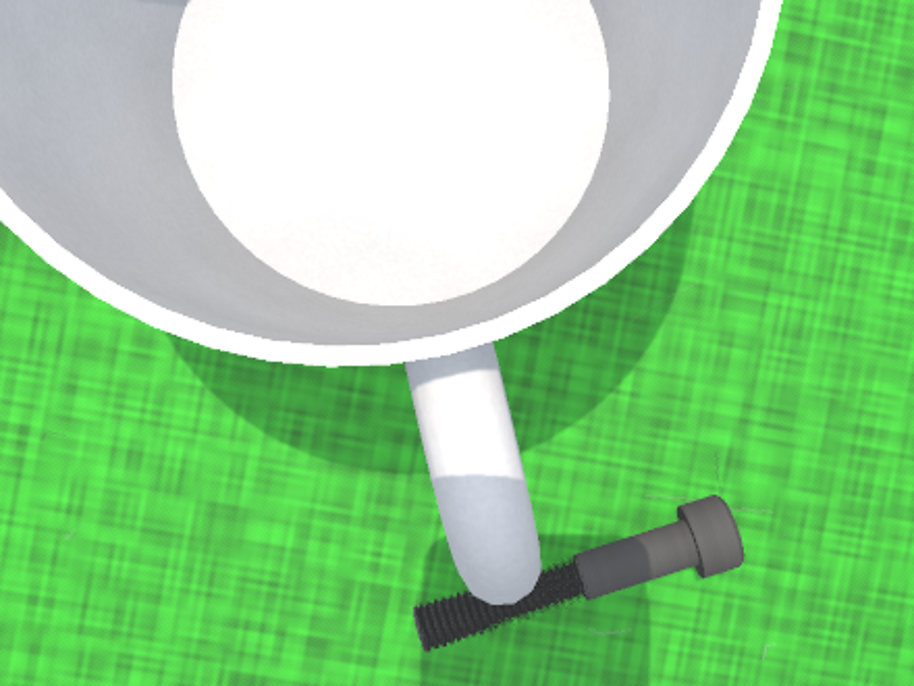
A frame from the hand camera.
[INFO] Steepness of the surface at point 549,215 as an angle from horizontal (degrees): 0
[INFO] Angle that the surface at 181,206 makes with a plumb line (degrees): 10
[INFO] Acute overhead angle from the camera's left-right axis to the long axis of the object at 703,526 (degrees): 17
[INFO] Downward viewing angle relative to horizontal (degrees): 89
